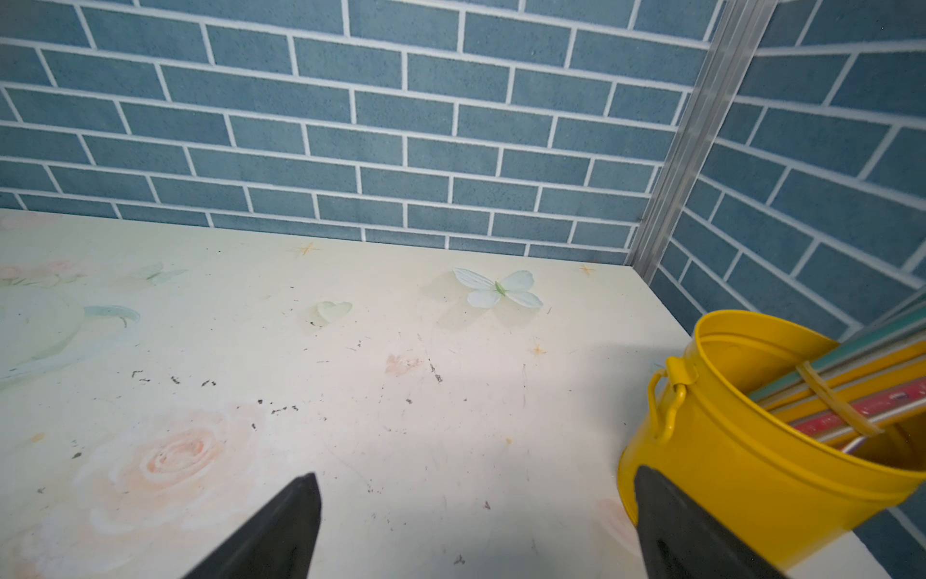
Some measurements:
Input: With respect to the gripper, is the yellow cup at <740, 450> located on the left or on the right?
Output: Confirmed: right.
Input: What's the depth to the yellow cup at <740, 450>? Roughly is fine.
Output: Maybe 6 inches.
